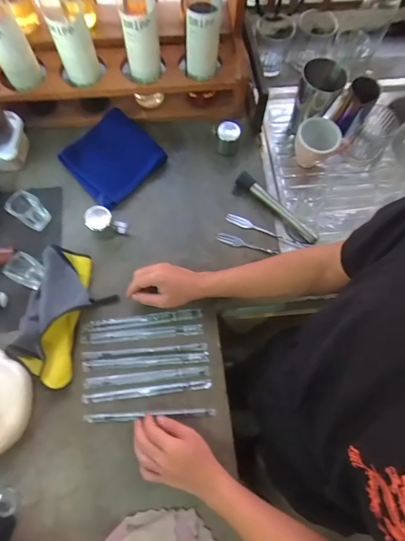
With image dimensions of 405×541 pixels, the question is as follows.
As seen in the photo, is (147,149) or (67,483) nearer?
(67,483)

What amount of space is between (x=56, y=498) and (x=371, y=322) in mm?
524

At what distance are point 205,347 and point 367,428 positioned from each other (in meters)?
0.323

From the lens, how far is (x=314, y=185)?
27.90 inches

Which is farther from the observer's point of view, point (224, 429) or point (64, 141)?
point (64, 141)

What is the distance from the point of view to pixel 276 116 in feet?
2.693

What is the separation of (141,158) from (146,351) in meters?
0.389

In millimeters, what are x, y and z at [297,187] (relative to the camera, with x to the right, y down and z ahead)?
(208, -181, 703)

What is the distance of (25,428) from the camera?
51.3 cm

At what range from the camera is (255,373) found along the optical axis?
1.352 metres

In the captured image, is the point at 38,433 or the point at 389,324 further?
the point at 38,433

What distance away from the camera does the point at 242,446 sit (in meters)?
1.182

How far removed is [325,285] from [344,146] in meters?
0.374

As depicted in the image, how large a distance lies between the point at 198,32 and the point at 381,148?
0.447 metres

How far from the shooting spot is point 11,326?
572 mm

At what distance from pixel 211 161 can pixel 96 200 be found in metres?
0.254

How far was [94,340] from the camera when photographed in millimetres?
571

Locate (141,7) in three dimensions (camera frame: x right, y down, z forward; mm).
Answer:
(-118, -510, 623)

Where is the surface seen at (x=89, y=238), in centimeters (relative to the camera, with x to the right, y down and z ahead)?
(-21.8, -6.2, 61.8)

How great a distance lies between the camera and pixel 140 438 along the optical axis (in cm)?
49.4

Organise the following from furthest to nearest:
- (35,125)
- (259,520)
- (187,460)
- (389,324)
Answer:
1. (35,125)
2. (187,460)
3. (259,520)
4. (389,324)

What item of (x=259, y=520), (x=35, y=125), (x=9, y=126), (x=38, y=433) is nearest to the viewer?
(x=259, y=520)

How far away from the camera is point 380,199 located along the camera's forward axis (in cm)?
70.3
